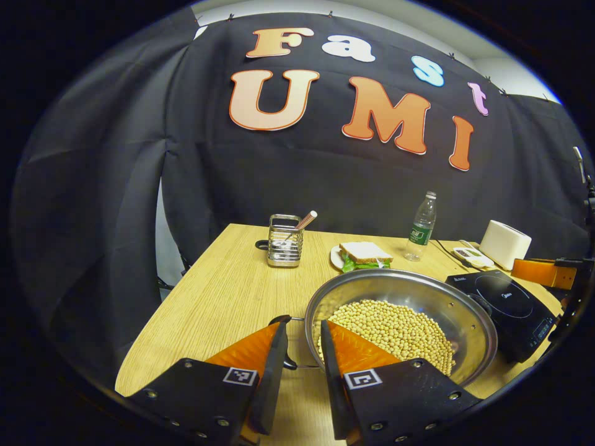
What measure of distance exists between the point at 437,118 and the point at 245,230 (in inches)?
35.65

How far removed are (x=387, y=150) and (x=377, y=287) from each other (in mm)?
588

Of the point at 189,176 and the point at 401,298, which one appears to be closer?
the point at 401,298

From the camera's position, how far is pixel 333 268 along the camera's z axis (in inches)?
17.43

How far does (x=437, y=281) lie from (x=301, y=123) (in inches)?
26.37

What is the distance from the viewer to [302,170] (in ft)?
2.265

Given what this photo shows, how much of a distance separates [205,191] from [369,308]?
2.361ft

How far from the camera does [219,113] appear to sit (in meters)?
0.612

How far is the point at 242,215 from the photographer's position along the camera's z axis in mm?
759

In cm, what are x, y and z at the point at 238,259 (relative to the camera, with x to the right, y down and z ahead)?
(-12.9, 9.0, 41.6)

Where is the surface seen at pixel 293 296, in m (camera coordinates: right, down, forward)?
(-0.008, 0.144, 0.323)

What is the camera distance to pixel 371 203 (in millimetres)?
716

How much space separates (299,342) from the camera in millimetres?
217

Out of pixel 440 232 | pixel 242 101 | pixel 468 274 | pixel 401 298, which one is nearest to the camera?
pixel 401 298

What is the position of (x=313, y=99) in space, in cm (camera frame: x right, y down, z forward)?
(5.4, -51.0, 58.8)

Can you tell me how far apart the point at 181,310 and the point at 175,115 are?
0.752 m

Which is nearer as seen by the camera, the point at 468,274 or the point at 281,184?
the point at 468,274

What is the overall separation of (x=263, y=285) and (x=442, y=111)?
0.981 metres

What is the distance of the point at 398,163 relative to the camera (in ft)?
2.141

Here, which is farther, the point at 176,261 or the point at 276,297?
the point at 176,261

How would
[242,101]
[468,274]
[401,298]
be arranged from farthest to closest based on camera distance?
1. [242,101]
2. [468,274]
3. [401,298]

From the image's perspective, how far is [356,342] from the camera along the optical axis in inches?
4.05

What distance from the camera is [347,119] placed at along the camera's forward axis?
2.000 feet
